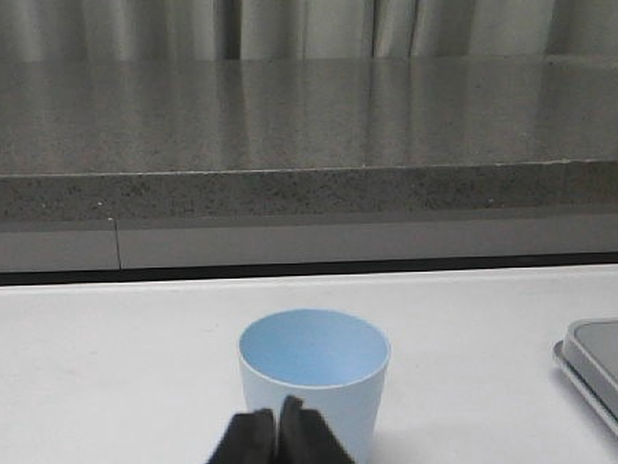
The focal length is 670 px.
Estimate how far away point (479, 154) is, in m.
0.575
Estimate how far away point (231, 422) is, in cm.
11.9
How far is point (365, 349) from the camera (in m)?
0.358
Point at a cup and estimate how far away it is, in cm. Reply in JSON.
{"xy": [323, 357], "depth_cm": 37.6}
